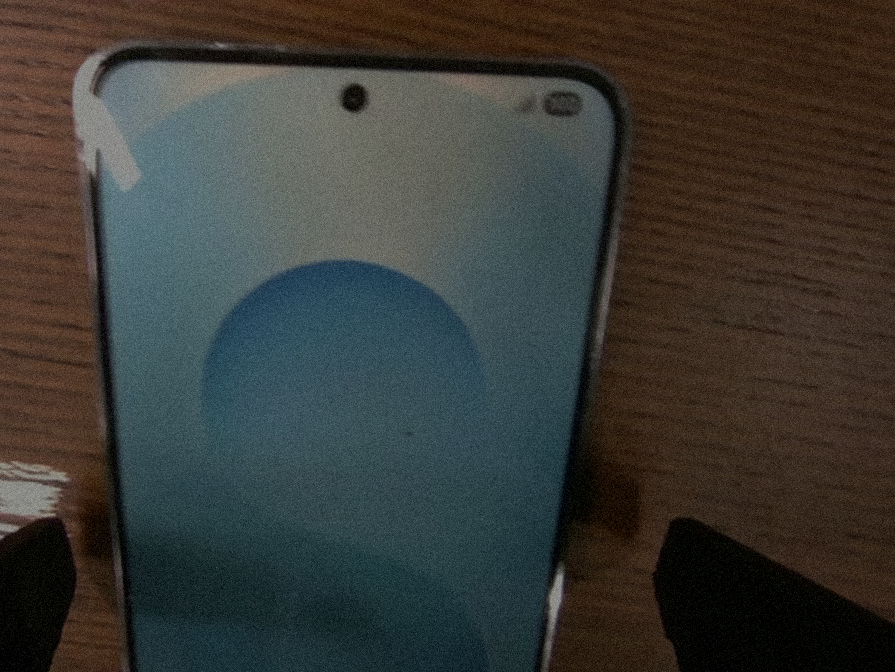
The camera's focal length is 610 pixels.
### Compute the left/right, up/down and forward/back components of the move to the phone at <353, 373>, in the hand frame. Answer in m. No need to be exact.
0.00 left / 0.03 up / 0.01 forward

